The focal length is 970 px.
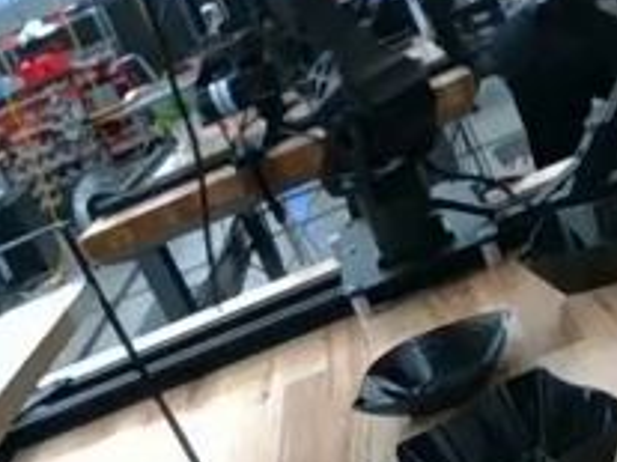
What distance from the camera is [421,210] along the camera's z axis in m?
0.749

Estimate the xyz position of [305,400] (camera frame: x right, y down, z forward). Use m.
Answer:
(-0.002, 0.114, 0.640)

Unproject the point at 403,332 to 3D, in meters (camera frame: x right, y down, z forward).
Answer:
(0.068, 0.072, 0.679)

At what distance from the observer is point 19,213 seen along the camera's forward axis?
383.4 cm

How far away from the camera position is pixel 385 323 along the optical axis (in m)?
0.713

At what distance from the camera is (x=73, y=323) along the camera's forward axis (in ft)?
1.595

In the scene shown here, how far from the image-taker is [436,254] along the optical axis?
2.431 ft

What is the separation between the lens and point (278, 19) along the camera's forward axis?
2.422 ft

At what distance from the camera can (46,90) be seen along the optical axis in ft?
13.223

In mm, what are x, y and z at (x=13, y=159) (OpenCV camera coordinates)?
(-1123, -260, 3867)

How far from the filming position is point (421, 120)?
2.409 feet

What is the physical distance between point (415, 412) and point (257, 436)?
12.9cm

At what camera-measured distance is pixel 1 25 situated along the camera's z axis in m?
4.510

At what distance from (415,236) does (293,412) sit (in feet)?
0.623
